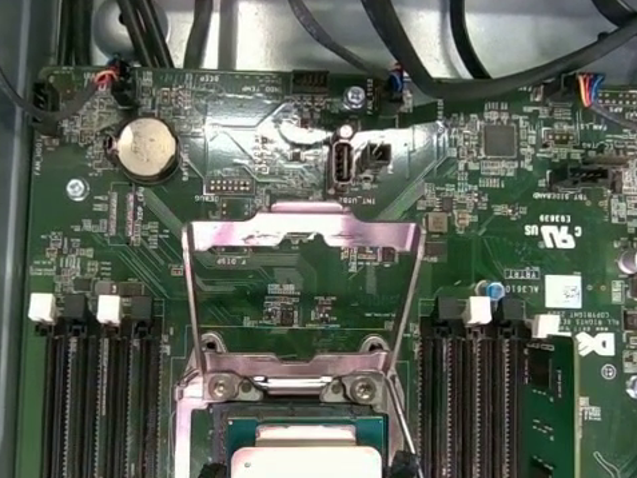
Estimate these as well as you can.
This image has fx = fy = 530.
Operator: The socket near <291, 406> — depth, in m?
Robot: 0.157 m.
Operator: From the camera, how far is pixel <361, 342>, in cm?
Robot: 18.1 cm.
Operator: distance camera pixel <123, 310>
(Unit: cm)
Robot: 16.2 cm.
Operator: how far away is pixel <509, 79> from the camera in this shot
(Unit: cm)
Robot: 18.8 cm.
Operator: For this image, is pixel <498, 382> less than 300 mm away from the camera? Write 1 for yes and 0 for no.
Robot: 1
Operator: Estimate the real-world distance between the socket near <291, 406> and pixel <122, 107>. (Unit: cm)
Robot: 11.6 cm.
